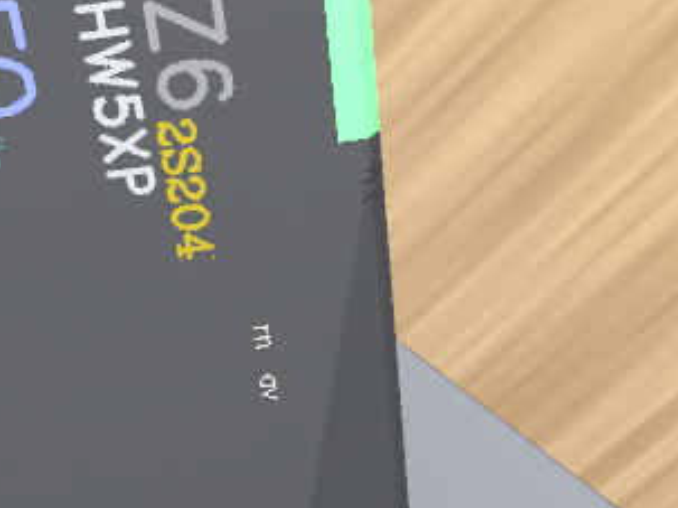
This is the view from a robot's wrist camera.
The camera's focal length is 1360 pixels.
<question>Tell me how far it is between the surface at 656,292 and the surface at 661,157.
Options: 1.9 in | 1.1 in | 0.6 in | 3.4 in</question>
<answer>0.6 in</answer>
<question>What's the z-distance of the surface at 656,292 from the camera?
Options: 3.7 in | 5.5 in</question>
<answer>5.5 in</answer>
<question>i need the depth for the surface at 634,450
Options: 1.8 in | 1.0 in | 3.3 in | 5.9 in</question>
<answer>5.9 in</answer>
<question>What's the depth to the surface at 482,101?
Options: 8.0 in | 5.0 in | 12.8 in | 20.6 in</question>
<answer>5.0 in</answer>
